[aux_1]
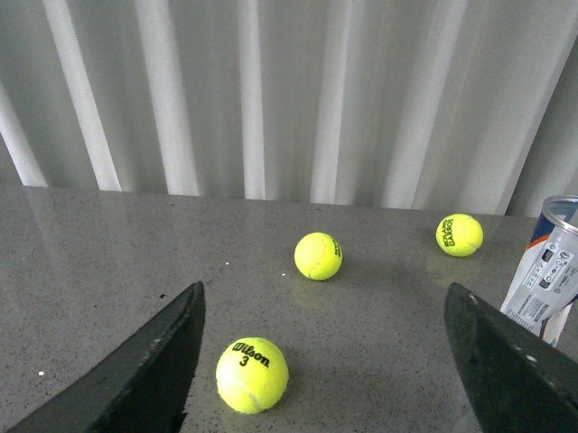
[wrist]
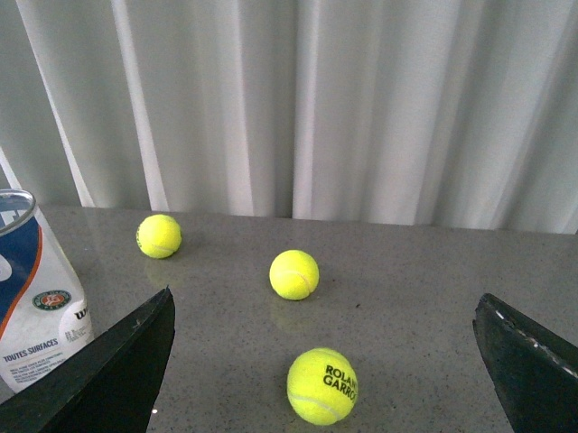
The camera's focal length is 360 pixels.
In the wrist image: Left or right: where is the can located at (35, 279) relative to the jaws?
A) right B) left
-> B
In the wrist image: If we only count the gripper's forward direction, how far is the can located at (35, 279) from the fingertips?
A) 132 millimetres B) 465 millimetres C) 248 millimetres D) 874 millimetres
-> A
